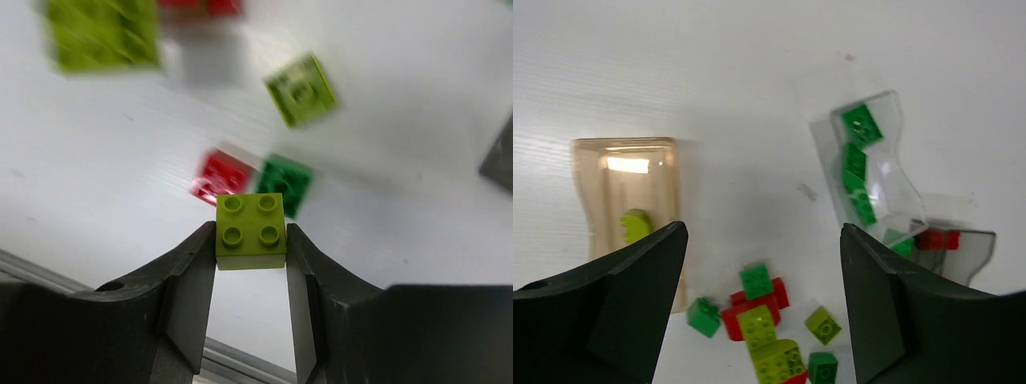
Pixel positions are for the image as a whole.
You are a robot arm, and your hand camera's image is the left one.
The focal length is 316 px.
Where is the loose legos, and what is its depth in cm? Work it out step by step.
Position in the image: (300, 90)
Opposite edges: (276, 105), (326, 78)
Span in pixels = sqrt((326 - 276)^2 + (105 - 78)^2) = 57 px
Physical span ≈ 3.1 cm
Distance = focal length * physical span / span in pixels = 316 * 3.1 / 57 = 17.2 cm
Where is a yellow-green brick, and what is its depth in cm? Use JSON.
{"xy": [250, 231], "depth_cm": 14.2}
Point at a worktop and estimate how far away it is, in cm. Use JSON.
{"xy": [88, 188], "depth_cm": 24.9}
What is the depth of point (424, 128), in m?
0.19
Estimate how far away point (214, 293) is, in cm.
25.9
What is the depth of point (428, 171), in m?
0.20
